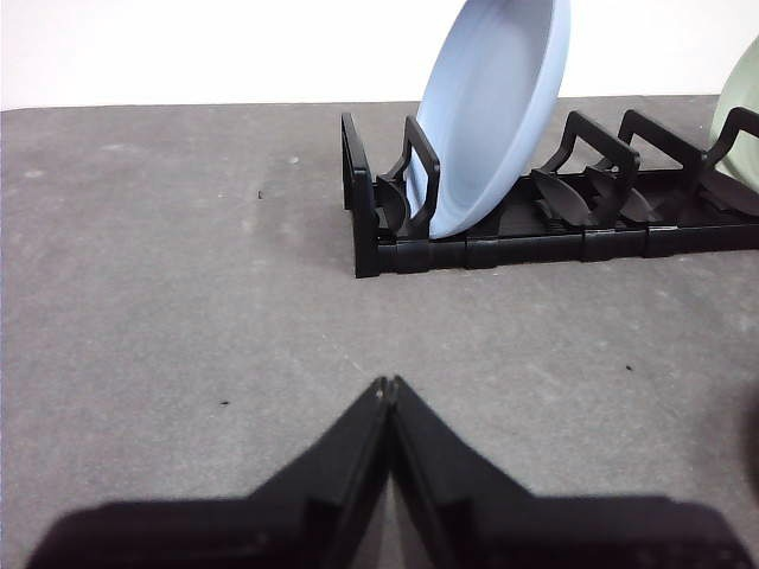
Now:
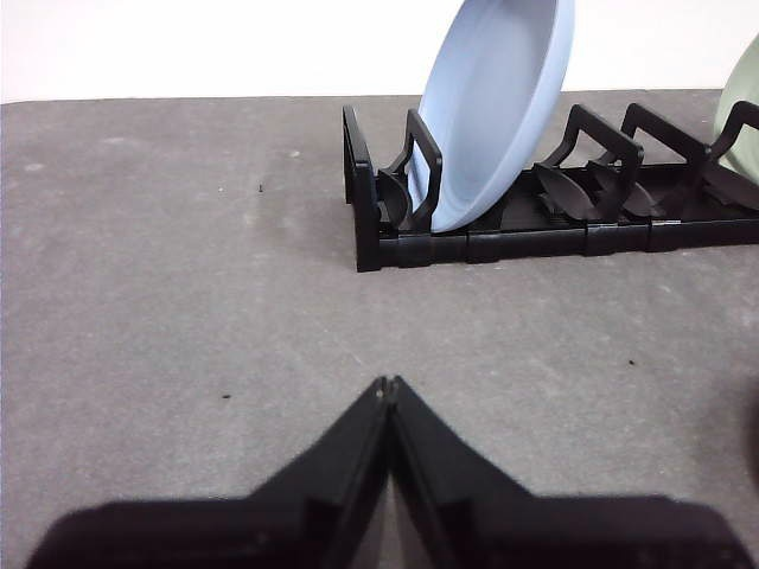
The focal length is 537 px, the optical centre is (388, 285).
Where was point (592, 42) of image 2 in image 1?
[589, 48]
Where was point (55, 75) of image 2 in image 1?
[55, 82]
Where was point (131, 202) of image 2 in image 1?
[130, 208]
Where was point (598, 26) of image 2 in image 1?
[595, 33]
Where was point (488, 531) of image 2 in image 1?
on the gripper
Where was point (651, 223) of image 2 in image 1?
[648, 229]
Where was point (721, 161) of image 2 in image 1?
[718, 167]
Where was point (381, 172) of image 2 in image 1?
[379, 179]
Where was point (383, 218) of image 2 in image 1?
[381, 224]
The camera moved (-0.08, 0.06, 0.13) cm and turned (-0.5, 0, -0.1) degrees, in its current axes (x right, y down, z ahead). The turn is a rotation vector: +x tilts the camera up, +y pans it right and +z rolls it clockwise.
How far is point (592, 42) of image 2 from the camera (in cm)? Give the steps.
Same point in image 1: (589, 48)
Lens distortion: small
With the camera's turn undone = (589, 48) rotated by (0.5, 0, 0.1) degrees = (590, 43)
Shift in x = 590 - 592 = -2 px, too small to triangulate
Depth ~ 70.4 cm
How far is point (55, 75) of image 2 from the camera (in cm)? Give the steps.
Same point in image 1: (55, 82)
Lens distortion: small
With the camera's turn undone = (55, 82) rotated by (0.5, 0, 0.1) degrees = (54, 76)
Shift in x = 54 - 55 = -1 px, too small to triangulate
Depth ~ 64.7 cm
